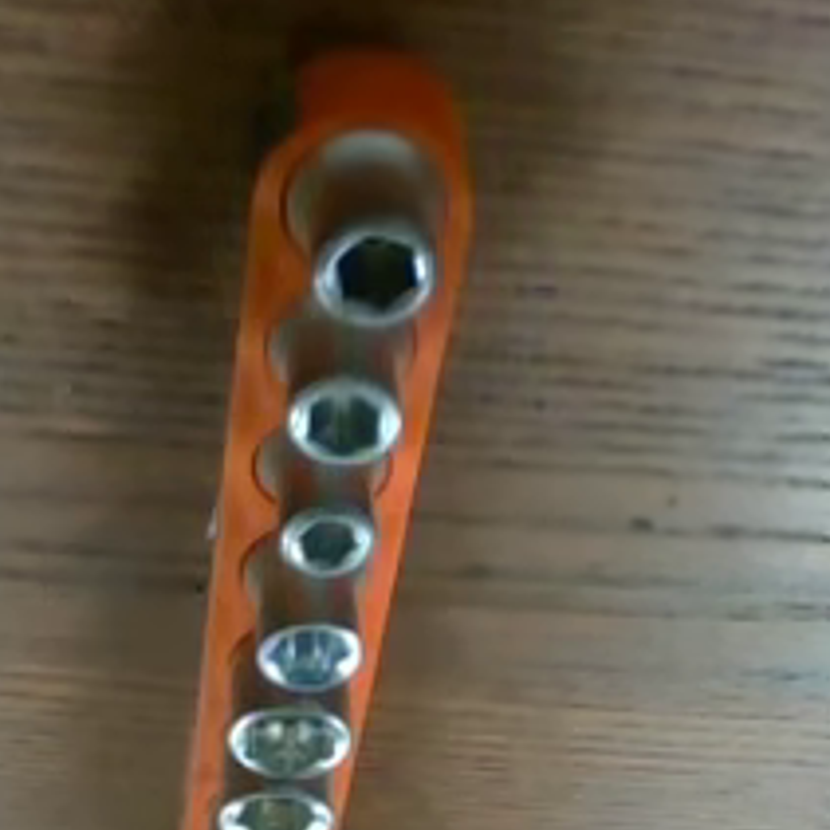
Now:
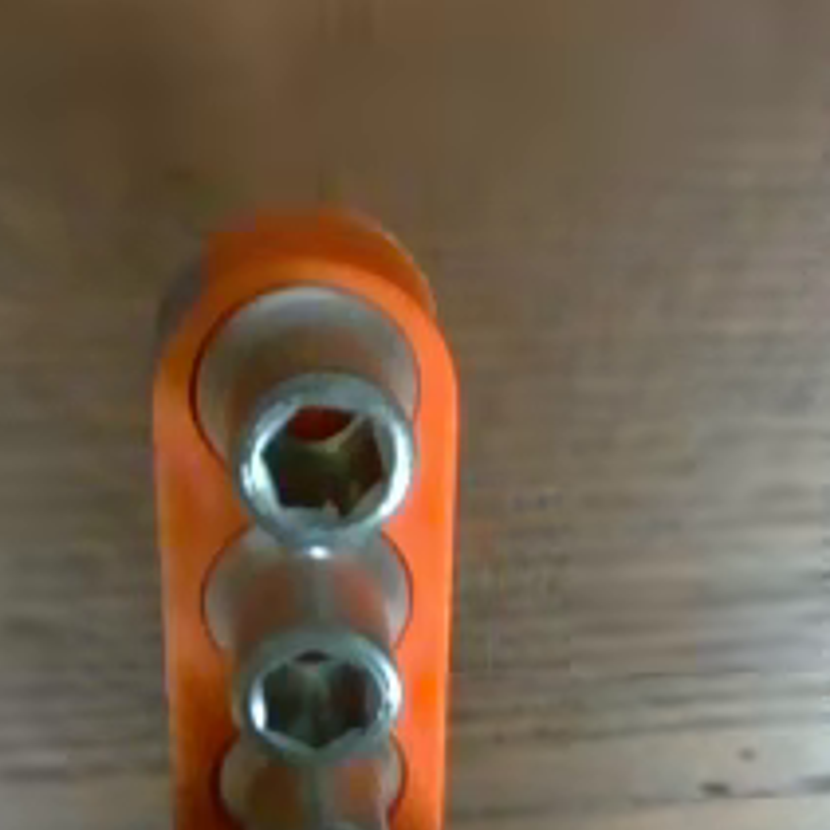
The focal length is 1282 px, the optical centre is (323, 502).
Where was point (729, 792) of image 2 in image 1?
[651, 528]
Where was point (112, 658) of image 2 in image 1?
[146, 348]
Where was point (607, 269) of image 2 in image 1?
[648, 73]
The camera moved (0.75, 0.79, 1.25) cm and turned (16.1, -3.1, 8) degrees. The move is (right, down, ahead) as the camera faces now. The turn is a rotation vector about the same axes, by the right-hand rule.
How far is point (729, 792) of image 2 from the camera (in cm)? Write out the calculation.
Same point in image 1: (651, 528)
Lens distortion: small
Corrected for the turn = (651, 528) rotated by (-16.1, 3.1, -8) degrees = (768, 848)
Parallax in y = 848 - 792 = 56 px
Pixels from centre = 848 - 502 = 346 px
Depth = (focal length * move down - pixels from centre * move ahead) / parallax = (1282 * 0.79 - 346 * 1.25) / 56 = (1012.78 - 432.5) / 56 = 580.28 / 56 = 10.4 cm
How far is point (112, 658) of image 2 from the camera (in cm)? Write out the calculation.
Same point in image 1: (146, 348)
Lens distortion: small
Corrected for the turn = (146, 348) rotated by (-16.1, 3.1, -8) degrees = (221, 731)
Parallax in x = 221 - 112 = 109 px
Pixels from centre = 221 - 323 = -102 px
Depth = (focal length * move right - pixels from centre * move ahead) / parallax = (1282 * 0.75 - (-102) * 1.25) / 109 = (961.5 - (-127.5)) / 109 = 1089 / 109 = 10.0 cm
